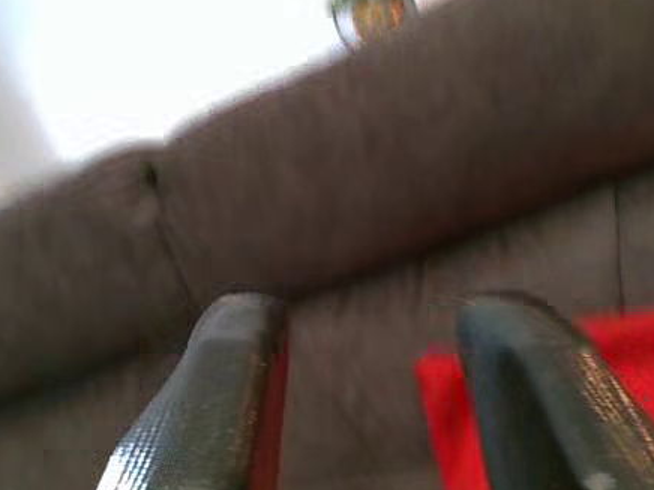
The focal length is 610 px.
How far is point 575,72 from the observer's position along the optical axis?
481 mm

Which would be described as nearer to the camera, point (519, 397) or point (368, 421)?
point (519, 397)

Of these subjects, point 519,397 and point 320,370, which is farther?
point 320,370

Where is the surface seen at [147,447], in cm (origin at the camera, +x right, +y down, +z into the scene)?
(-1.8, 2.0, 5.9)

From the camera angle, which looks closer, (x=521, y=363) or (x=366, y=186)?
(x=521, y=363)

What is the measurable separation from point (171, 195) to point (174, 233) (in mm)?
37

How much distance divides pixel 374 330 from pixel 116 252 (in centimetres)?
27.6

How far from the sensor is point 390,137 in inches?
20.45

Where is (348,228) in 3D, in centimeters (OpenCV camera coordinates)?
(1.9, -1.5, 55.3)

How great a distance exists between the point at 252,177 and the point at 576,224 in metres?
0.291

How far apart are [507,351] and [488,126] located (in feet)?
1.486

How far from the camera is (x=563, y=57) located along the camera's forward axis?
0.480 m

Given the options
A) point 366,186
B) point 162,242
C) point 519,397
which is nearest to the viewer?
point 519,397

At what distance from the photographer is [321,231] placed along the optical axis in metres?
0.560

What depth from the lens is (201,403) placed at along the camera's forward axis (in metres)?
0.063

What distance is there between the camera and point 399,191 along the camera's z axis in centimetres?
53.1

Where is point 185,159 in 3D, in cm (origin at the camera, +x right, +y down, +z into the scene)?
(-14.0, -8.4, 60.5)

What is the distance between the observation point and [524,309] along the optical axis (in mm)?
84

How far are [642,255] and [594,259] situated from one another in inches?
1.49

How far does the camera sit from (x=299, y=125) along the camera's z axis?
1.792 ft

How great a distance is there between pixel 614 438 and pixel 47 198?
2.243 feet

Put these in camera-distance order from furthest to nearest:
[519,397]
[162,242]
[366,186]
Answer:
[162,242] → [366,186] → [519,397]

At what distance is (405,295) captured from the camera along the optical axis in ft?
1.849
